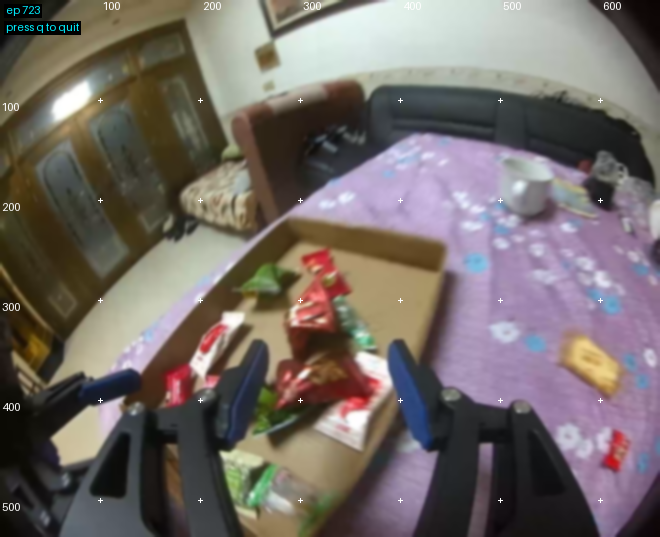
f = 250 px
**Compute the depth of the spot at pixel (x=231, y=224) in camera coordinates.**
The depth is 177.1 centimetres.

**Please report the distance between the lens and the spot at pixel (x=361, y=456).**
About 14.2 centimetres from the camera.

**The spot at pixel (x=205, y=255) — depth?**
Looks like 190.7 centimetres.

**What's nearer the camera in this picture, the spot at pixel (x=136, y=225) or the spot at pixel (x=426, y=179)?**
The closer one is the spot at pixel (x=426, y=179).

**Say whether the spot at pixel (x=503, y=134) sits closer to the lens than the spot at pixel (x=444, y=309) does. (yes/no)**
no

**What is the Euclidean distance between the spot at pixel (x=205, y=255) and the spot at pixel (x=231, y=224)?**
Roughly 38.3 centimetres in a straight line.

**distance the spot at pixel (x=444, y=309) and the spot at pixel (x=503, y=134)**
I get 128.7 centimetres.

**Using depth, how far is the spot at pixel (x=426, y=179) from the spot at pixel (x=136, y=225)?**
The distance is about 301.0 centimetres.

